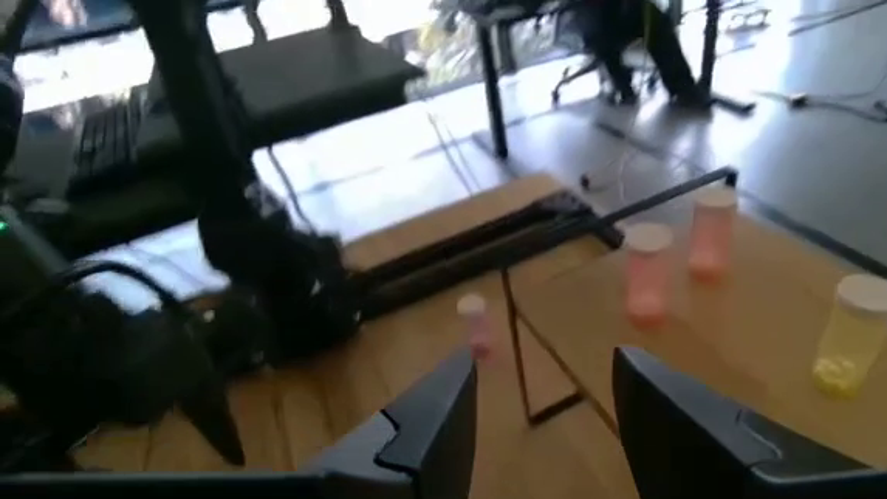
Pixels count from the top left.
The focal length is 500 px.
<question>How long is the yellow bottle at its longest point? Give it in mm. No need to be exact.</question>
<answer>64 millimetres end to end.</answer>
<question>What's the depth of the yellow bottle in this frame? Give it in mm. No need to be exact.</question>
<answer>That's 233 millimetres.</answer>
